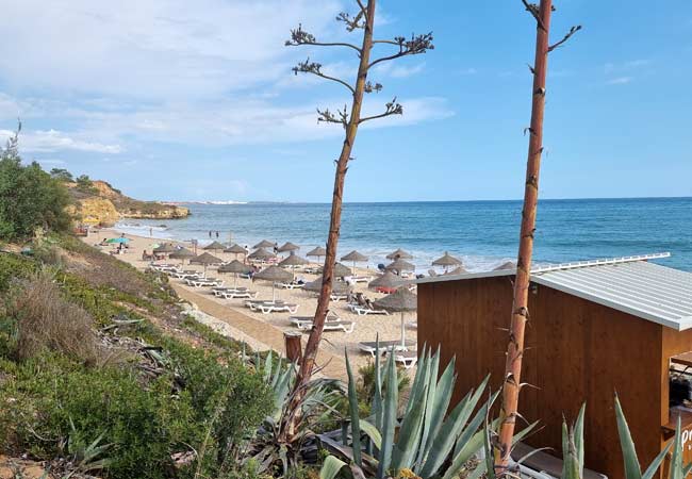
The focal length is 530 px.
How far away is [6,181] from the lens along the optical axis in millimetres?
14953

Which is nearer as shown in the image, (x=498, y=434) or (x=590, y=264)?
(x=498, y=434)

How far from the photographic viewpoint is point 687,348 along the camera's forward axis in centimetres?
539

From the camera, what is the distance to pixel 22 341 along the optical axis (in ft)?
16.5

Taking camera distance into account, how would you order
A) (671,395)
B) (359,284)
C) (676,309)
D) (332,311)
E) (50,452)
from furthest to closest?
1. (359,284)
2. (332,311)
3. (671,395)
4. (676,309)
5. (50,452)

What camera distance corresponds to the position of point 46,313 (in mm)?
5398

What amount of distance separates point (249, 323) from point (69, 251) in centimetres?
600

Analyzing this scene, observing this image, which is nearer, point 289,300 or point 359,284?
point 289,300

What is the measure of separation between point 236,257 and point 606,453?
34962 millimetres

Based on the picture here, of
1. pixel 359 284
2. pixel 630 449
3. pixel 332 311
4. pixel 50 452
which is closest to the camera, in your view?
pixel 630 449

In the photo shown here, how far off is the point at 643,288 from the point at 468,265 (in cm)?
3706

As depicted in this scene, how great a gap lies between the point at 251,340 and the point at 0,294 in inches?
308

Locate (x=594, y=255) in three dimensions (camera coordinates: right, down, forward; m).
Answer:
(21.71, 1.44, 46.69)

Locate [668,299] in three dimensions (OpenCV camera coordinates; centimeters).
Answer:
(335, 62, 555)

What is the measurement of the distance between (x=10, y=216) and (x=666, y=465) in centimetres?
1688

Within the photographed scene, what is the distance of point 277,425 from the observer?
3.59m

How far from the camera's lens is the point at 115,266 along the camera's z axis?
1719cm

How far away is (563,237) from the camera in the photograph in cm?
5966

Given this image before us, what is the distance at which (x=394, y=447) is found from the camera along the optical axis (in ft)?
10.2

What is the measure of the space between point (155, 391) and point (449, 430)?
1.92 metres

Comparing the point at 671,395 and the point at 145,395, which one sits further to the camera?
the point at 671,395

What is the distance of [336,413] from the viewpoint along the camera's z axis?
4.38 metres

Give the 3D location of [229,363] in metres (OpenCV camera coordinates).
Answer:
(-0.77, 0.82, 3.54)
